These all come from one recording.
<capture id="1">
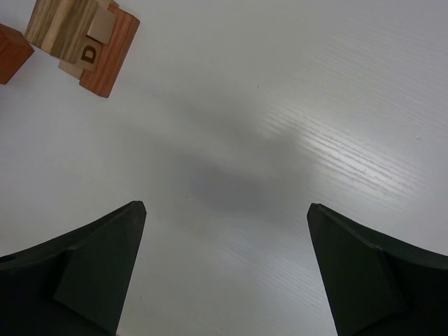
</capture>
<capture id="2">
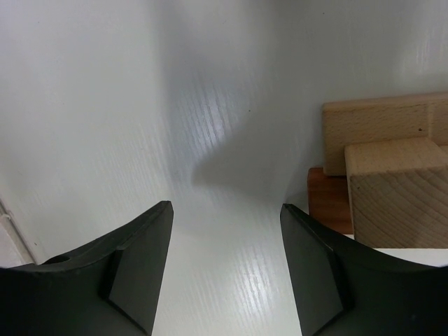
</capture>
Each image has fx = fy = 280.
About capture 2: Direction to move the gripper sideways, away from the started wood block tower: left.
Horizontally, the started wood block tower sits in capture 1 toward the left.
